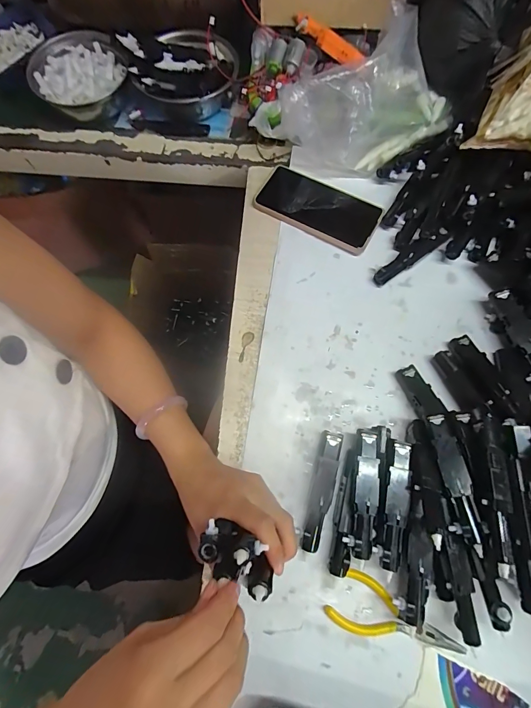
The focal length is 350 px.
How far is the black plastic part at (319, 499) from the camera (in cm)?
36.9
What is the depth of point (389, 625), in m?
0.324
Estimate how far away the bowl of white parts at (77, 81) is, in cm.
52.4
